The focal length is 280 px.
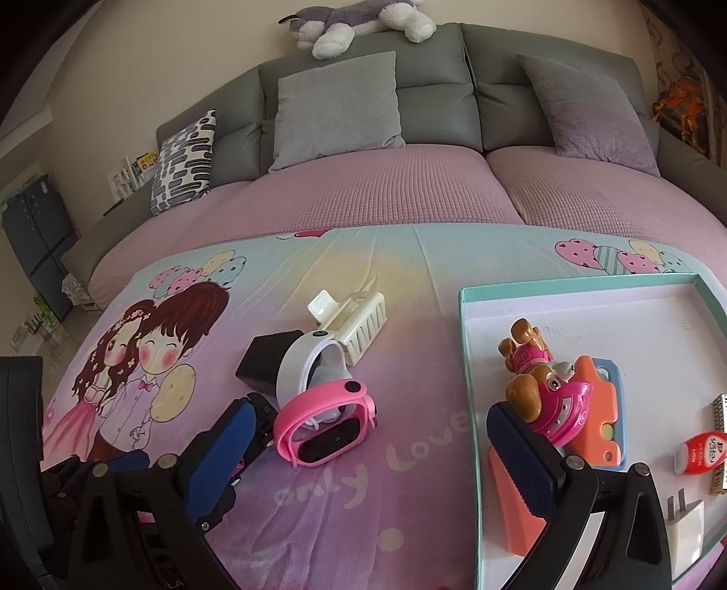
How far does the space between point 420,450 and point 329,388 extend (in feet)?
0.214

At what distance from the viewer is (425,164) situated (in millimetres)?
509

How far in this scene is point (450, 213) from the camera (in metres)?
0.365

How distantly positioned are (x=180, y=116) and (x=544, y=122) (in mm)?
1552

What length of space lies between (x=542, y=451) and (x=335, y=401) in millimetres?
96

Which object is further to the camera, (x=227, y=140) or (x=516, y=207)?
(x=227, y=140)

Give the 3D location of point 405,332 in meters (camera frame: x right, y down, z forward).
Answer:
(0.027, 0.009, 0.210)

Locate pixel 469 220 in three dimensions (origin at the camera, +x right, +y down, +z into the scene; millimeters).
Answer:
(141, -139, 355)

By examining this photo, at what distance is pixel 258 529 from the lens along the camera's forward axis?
125 millimetres

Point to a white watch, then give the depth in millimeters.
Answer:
(302,363), 155 millimeters

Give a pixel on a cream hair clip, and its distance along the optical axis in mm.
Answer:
[351,319], 190 mm

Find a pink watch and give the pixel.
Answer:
(325,420)

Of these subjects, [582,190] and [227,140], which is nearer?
[582,190]

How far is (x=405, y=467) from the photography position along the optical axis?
0.467 feet

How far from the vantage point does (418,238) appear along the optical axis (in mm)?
294

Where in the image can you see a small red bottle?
(697, 453)

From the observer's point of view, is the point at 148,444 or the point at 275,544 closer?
the point at 275,544

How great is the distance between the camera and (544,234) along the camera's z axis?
0.862 ft

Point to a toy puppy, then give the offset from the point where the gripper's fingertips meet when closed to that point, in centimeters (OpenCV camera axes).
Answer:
(542, 379), offset (7.6, -1.1, -2.5)

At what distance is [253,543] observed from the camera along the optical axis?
118 mm

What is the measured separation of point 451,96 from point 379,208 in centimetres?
62.0

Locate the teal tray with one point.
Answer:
(468, 363)

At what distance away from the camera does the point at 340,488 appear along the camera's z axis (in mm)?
141
